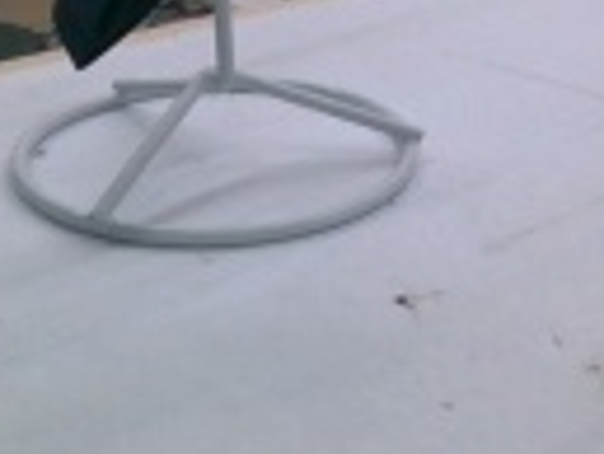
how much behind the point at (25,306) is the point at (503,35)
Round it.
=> 21 centimeters.
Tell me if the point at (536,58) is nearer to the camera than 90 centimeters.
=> Yes.
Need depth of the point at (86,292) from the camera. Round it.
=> 27 centimeters.
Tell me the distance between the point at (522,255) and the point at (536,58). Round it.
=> 18 centimeters.
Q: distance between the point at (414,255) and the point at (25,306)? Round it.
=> 11 centimeters.
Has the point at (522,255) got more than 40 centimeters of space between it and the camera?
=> No.
